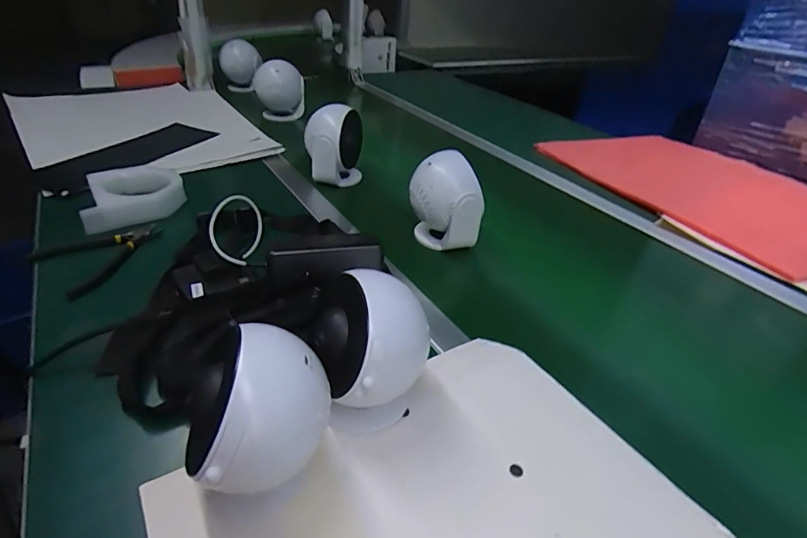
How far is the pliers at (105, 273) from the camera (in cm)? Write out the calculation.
Edge pixels: (28, 260), (162, 229)
True span across the line of sight ≈ 17.2 cm
Apparent span = √((162 − 28)² + (260 − 229)²) = 138 px
Focal length ≈ 460 px
Depth = focal length × true span ÷ apparent span = 460 × 17.2 ÷ 138 = 57.3 cm
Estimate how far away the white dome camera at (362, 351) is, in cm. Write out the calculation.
Edge pixels: (359, 268), (359, 434)
True span across the line of sight ≈ 13.3 cm
Apparent span = 434 − 268 = 166 px
Depth = focal length × true span ÷ apparent span = 460 × 13.3 ÷ 166 = 36.9 cm
